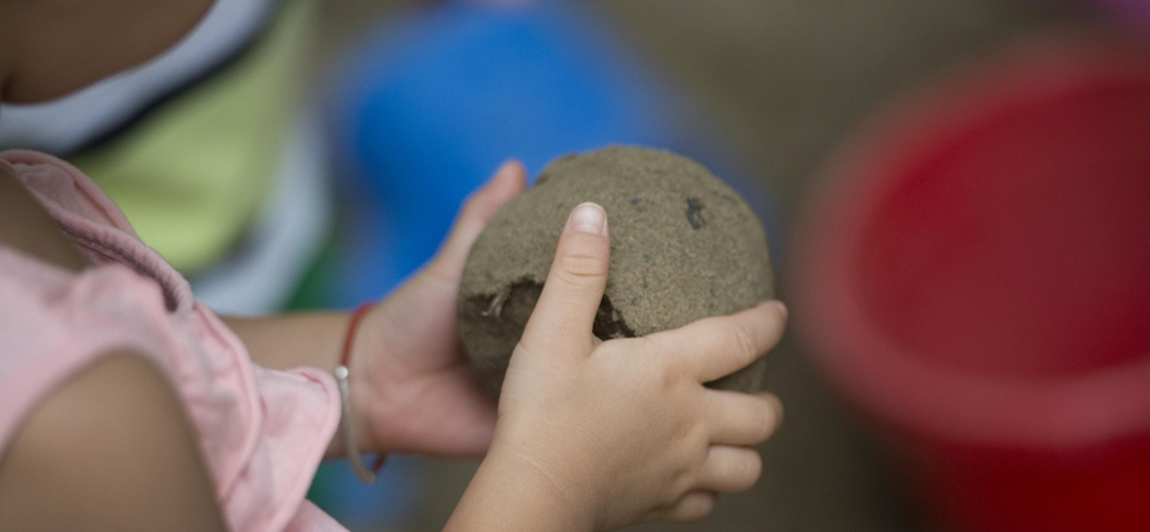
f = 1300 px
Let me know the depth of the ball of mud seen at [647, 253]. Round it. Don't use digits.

thirty-one centimetres

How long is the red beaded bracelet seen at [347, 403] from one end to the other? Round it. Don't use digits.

five centimetres

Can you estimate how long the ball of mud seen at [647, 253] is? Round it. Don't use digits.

seven centimetres

